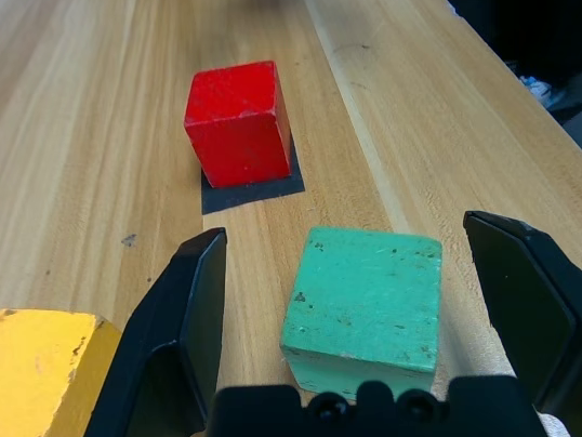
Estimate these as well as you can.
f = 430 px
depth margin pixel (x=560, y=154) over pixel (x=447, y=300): 35 mm.
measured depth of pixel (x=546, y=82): 1107 mm.
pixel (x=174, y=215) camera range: 198 mm.
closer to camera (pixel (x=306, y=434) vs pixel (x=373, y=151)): Pixel (x=306, y=434).
